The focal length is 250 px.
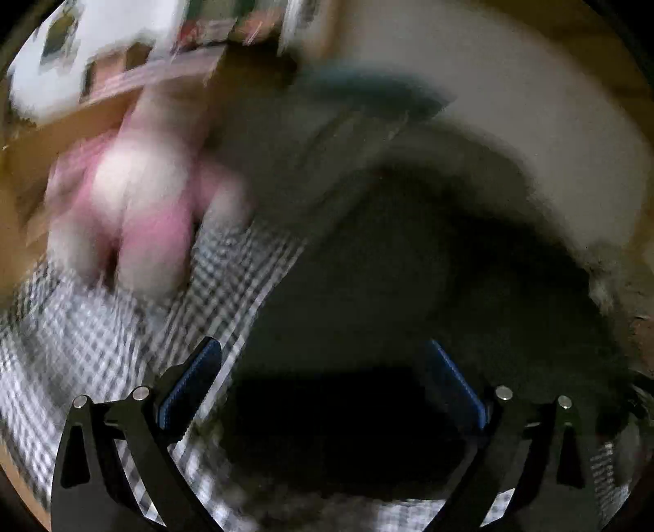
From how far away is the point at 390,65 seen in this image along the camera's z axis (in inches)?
27.93

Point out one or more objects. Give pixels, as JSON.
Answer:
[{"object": "checked cover", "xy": [123, 336]}, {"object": "garment", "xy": [429, 287]}]

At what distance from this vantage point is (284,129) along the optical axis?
0.401m

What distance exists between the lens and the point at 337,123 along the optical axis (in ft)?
1.490

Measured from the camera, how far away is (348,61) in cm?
74.2

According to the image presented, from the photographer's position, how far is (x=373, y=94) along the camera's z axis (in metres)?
0.535

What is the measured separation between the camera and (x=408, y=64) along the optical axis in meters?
0.683

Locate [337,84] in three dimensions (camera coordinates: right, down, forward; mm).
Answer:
(33, -490, 525)

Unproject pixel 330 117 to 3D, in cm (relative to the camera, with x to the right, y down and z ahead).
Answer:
(1.2, -32.9, 46.7)

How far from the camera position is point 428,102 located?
548 millimetres

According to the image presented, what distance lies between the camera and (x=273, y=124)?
0.404 m
